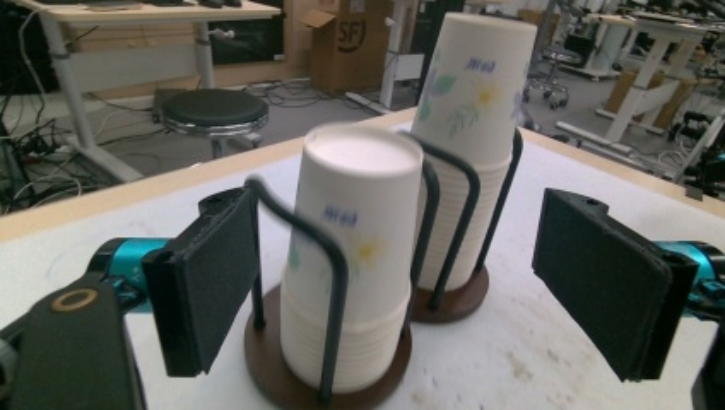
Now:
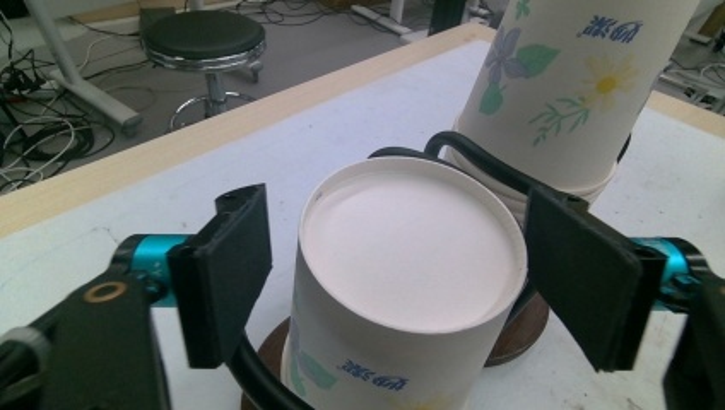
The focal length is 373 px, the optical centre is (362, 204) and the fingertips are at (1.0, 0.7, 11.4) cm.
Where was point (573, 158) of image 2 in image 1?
[474, 145]
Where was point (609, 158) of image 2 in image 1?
[499, 147]
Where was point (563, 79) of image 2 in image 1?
[460, 94]
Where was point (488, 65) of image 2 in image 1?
[422, 93]
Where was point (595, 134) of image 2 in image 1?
[485, 128]
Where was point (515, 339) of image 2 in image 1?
[459, 305]
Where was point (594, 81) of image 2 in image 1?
[477, 95]
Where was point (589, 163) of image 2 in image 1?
[485, 149]
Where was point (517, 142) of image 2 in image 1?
[441, 136]
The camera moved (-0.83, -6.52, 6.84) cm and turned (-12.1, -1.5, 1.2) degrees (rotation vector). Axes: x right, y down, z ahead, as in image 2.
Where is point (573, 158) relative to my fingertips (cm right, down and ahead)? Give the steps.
Same point in image 1: (474, 145)
Lens distortion: small
With the camera's turn undone = (474, 145) rotated by (12.1, 1.5, -1.2) degrees = (490, 57)
Parallax in y = 57 − 158 = -101 px
Pixels from centre = 57 − 204 = -147 px
Depth = (focal length × move down − pixels from centre × move ahead) / parallax = (373 × (-6.52) − (-147) × 6.84) / (-101) = (-2431.96 − (-1005.48)) / (-101) = -1426.48 / (-101) = 14.1 cm
Right of the camera = (x − centre x) × depth / focal length = (573 − 362) × 14.1 / 373 = 8.0 cm
Down from the camera = (y − centre y) × depth / focal length = (158 − 204) × 14.1 / 373 = -1.7 cm
From the fingertips = (right, down, depth) − fingertips = (8.0, -1.7, 14.1) − (1.0, 0.7, 11.4) = (7.0, -2.4, 2.7) cm
Is that point where the fingertips would close? no
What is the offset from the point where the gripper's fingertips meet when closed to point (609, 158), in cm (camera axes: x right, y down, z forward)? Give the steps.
Same point in image 1: (499, 147)
Lens distortion: small
With the camera's turn undone = (499, 147) rotated by (12.1, 1.5, -1.2) degrees = (516, 58)
Parallax in y = 58 − 158 = -100 px
Pixels from centre = 58 − 204 = -146 px
Depth = (focal length × move down − pixels from centre × move ahead) / parallax = (373 × (-6.52) − (-146) × 6.84) / (-100) = (-2431.96 − (-998.64)) / (-100) = -1433.32 / (-100) = 14.3 cm
Right of the camera = (x − centre x) × depth / focal length = (609 − 362) × 14.3 / 373 = 9.5 cm
Down from the camera = (y − centre y) × depth / focal length = (158 − 204) × 14.3 / 373 = -1.8 cm
From the fingertips = (right, down, depth) − fingertips = (9.5, -1.8, 14.3) − (1.0, 0.7, 11.4) = (8.5, -2.5, 2.9) cm
Is that point where the fingertips would close? no
